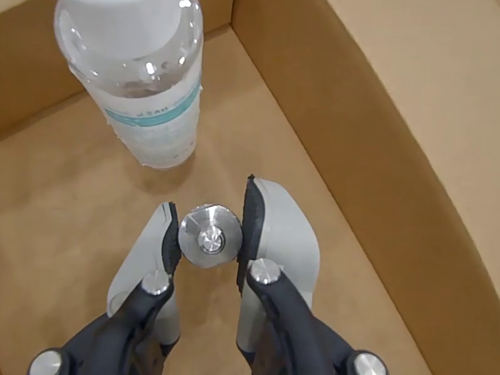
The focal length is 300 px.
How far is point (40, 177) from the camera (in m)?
0.167
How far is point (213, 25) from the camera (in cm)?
17.8
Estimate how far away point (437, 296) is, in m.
0.139
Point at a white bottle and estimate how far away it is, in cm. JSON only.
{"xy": [127, 20], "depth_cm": 6.5}
